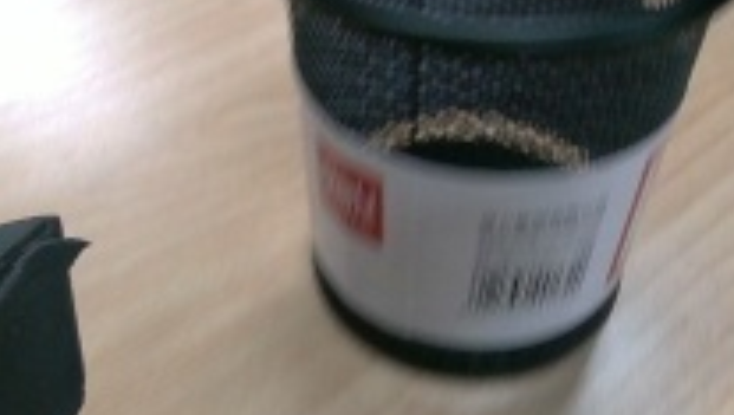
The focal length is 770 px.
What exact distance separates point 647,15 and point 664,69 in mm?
15

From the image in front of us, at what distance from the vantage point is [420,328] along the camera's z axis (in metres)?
0.176

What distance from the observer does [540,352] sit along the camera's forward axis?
18.3 cm

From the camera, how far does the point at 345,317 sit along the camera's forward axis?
0.194 m

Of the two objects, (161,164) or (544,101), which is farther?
(161,164)

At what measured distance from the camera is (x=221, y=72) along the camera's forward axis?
0.900 ft

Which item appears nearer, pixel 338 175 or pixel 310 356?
pixel 338 175

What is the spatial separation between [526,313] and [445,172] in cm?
4.4

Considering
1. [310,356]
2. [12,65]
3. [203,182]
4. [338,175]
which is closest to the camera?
[338,175]

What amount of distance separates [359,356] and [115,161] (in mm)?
107

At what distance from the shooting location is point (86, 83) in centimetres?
27.2

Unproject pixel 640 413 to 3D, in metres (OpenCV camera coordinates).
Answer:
(0.065, 0.049, 0.178)

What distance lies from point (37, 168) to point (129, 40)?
6.9cm

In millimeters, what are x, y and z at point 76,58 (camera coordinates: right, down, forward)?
(-105, -53, 283)

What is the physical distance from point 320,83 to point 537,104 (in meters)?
0.042

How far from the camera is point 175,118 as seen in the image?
258 mm

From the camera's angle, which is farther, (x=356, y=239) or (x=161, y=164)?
(x=161, y=164)

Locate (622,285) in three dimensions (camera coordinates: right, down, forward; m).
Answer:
(0.069, 0.021, 0.205)

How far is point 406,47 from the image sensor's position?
13.2cm

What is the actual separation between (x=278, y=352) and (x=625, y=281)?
95 millimetres

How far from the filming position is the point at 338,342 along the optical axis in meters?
0.195

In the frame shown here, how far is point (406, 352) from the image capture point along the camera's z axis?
0.606ft

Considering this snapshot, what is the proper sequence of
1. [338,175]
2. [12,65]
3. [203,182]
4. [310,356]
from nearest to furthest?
1. [338,175]
2. [310,356]
3. [203,182]
4. [12,65]
